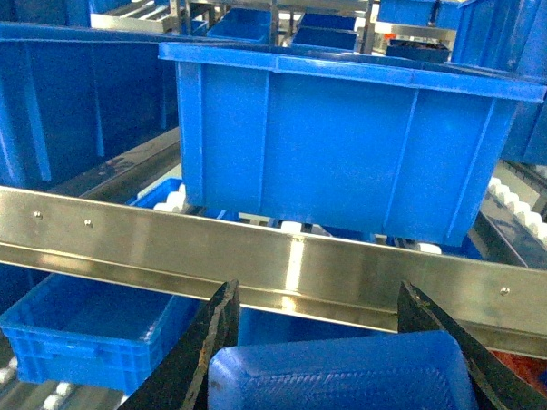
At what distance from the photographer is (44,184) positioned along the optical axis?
0.40 meters

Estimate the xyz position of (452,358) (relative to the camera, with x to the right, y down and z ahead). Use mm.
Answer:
(33, 28, 65)

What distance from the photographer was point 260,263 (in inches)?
13.91

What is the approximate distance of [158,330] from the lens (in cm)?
75.0

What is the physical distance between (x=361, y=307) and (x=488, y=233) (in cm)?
18.1

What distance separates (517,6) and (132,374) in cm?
102.0

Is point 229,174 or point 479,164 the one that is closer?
point 479,164

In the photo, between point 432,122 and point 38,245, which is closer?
point 432,122

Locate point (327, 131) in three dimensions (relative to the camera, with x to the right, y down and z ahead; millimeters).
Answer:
(51, -70, 351)

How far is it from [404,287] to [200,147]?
0.32 metres

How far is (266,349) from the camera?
0.220 ft

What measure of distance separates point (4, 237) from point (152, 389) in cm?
42.5

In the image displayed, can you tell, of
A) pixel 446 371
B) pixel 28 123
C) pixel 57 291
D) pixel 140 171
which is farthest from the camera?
pixel 57 291

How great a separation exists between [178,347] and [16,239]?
0.41 metres

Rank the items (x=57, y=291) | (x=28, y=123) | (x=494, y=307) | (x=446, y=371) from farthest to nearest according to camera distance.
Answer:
(x=57, y=291) > (x=28, y=123) > (x=494, y=307) > (x=446, y=371)

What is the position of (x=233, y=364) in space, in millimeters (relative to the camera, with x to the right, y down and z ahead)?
(-8, 32, 72)

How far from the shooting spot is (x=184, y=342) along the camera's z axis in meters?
0.07

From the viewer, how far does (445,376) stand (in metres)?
0.07

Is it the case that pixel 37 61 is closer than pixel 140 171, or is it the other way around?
pixel 37 61

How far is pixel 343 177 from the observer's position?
36.8 cm

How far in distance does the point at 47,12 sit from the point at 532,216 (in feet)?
4.18

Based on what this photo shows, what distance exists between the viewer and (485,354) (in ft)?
0.21

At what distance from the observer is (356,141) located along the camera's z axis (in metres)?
0.35
